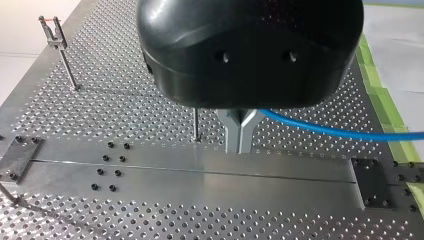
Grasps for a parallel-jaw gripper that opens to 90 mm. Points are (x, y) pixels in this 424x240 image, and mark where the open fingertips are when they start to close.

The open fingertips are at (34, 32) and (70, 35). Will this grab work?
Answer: Yes

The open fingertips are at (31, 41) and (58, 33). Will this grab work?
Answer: No

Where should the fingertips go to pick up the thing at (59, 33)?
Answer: [[39, 40], [65, 24]]

